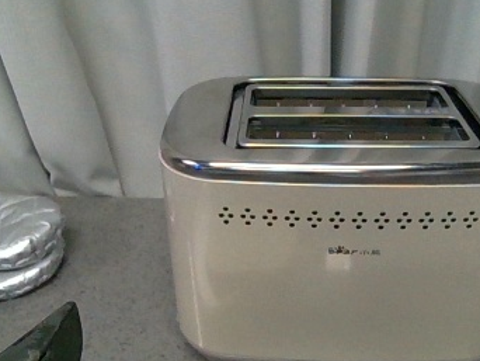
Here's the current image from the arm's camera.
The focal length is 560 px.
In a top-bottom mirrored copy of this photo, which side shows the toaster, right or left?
Right

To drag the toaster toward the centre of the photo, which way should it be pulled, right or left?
Left

